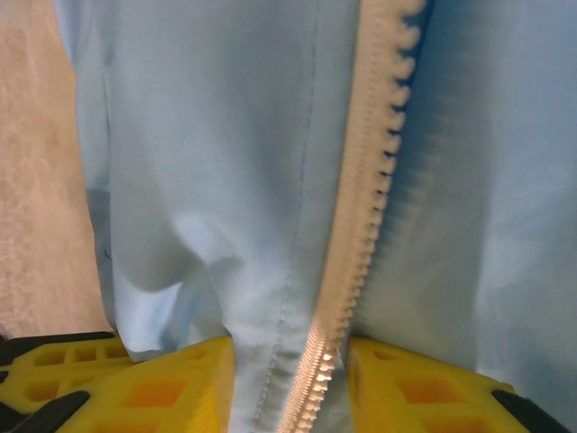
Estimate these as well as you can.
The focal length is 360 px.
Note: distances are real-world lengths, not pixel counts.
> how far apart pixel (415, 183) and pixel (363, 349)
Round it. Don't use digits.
four centimetres
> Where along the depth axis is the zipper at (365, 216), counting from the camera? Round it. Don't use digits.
seven centimetres
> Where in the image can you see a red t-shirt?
can't see any red t-shirt
